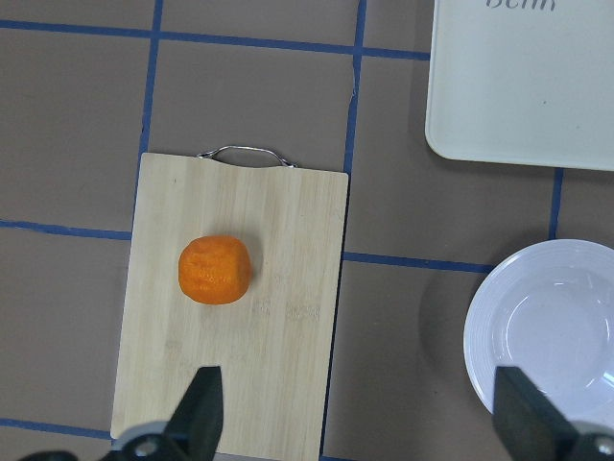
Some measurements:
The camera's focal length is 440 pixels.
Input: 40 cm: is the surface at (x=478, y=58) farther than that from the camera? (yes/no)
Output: Yes.
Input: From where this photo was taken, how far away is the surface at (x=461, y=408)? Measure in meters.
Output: I'd say 0.512 m.
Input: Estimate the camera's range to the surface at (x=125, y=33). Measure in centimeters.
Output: Maybe 52.7 cm.
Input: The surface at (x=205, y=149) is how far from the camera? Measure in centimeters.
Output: Approximately 52.2 cm.
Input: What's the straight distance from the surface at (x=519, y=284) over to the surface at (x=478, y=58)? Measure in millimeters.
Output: That's roughly 261 mm.
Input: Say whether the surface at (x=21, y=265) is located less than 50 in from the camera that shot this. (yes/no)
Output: Yes.
